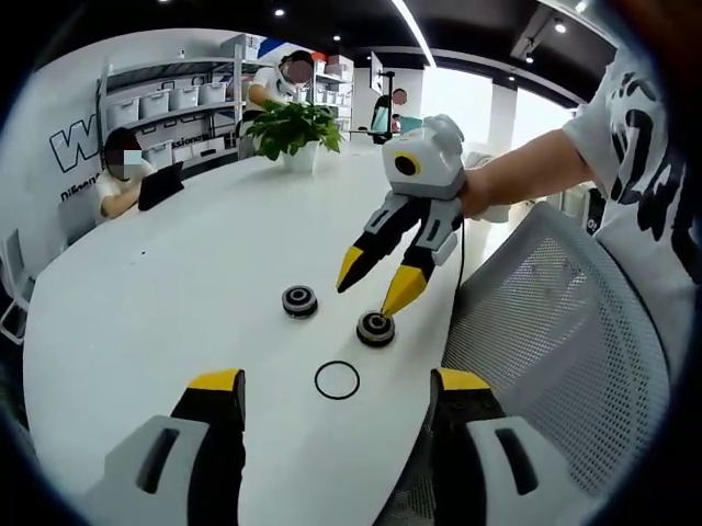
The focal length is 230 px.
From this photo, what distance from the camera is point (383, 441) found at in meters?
0.162

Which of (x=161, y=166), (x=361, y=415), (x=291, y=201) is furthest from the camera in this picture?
(x=161, y=166)

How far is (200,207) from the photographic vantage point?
571 mm

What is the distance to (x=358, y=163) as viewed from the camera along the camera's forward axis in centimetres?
99.3

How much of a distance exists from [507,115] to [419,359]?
19.324 feet

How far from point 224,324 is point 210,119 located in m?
3.011

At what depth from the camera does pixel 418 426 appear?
17.1 cm

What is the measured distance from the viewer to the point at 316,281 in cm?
33.3

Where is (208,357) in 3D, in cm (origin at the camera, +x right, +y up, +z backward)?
(-15.7, -10.3, -21.6)

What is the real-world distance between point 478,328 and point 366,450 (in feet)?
0.659

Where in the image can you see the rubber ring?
(337, 380)

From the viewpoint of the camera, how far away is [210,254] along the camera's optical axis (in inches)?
14.86

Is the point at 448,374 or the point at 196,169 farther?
the point at 196,169

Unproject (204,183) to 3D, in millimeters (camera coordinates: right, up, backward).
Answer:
(-590, 349, -790)

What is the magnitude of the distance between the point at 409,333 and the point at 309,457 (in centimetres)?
17.8

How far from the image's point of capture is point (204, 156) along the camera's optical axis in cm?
184.8

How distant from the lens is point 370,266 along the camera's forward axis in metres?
0.244

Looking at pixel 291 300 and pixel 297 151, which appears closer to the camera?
pixel 291 300
